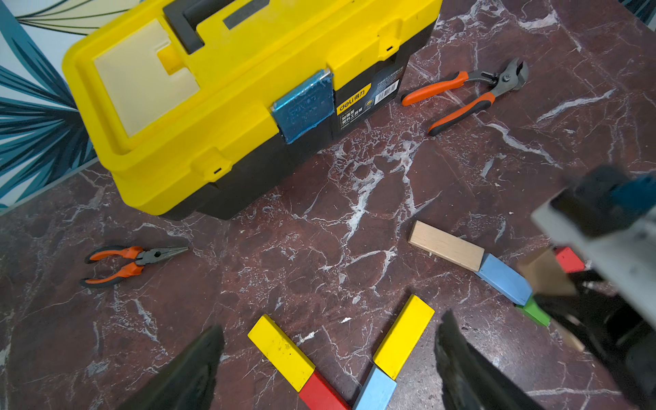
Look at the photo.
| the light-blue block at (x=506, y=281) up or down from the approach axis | Down |
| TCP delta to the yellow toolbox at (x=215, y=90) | 0.091 meters to the left; 0.081 meters up; 0.144 meters forward |
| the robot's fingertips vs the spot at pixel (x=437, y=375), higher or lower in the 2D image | Higher |
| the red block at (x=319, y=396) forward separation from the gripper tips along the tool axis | 0.084 meters |
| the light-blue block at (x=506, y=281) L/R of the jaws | Right |
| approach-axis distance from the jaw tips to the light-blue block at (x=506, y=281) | 0.151 meters |
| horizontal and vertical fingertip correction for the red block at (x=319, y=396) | 0.009 meters to the left; 0.225 meters down |
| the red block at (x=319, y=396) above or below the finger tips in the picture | Below |
